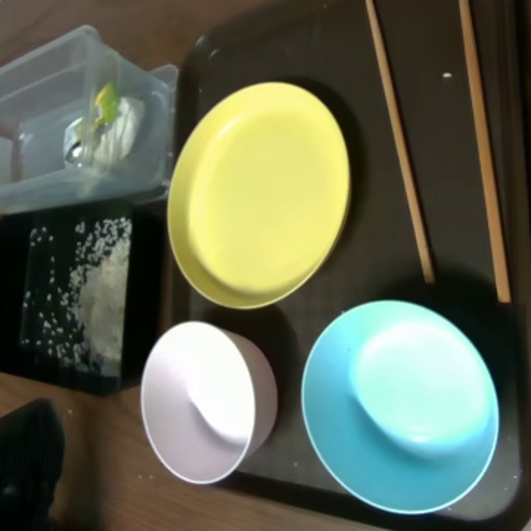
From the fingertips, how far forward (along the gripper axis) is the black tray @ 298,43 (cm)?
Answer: 36.7
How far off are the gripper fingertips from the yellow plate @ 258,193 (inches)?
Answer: 12.8
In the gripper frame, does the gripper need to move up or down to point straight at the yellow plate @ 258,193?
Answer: down
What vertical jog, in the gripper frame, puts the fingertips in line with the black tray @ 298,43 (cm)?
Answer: up: 7.3
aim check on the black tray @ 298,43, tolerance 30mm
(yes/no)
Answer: No
